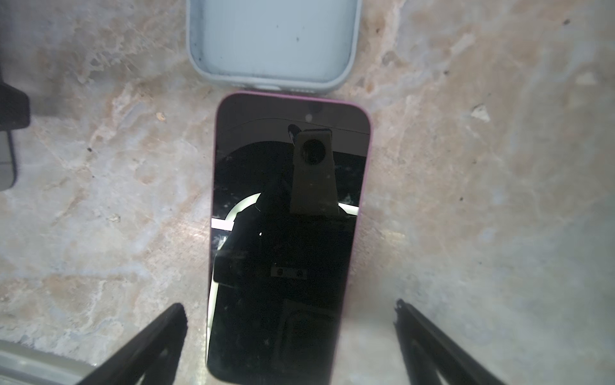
The surface at (x=289, y=272): more than 300 mm from the lens or not? (Y/N)
N
Distance between the surface at (x=336, y=215) and the surface at (x=412, y=138) please
A rough figure will do.
49 mm
Let me check the distance from the surface at (x=442, y=206) to the surface at (x=501, y=115). A rough figure will do.
45 mm
What's the camera's distance to the surface at (x=442, y=206)? A rough figure will do.
105 mm
